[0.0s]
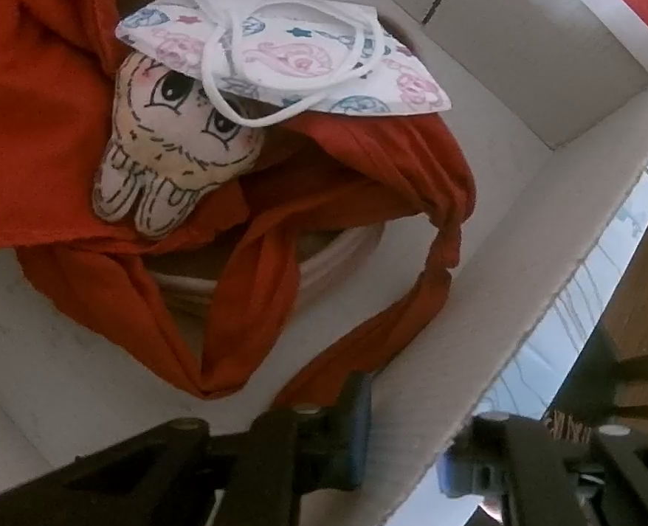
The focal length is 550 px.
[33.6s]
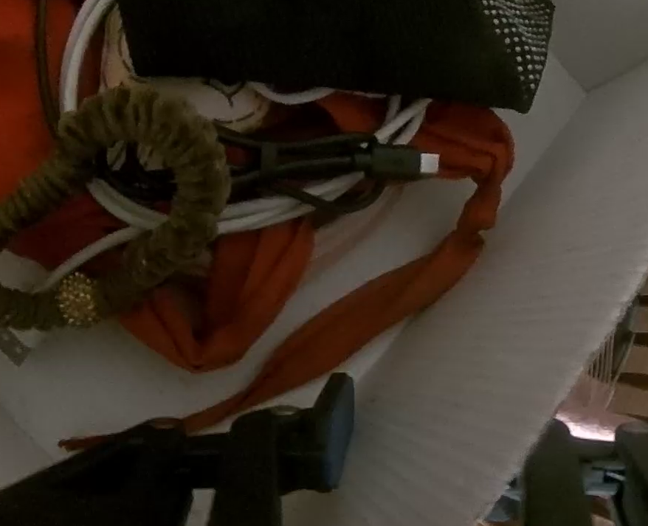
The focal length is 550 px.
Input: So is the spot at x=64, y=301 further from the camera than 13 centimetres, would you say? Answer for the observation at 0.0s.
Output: yes
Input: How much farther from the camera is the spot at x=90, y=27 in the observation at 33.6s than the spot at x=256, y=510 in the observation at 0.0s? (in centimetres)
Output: 5.9 centimetres
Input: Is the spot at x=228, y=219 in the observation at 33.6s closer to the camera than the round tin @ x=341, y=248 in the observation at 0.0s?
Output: yes
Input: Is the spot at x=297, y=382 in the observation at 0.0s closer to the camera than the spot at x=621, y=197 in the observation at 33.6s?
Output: no
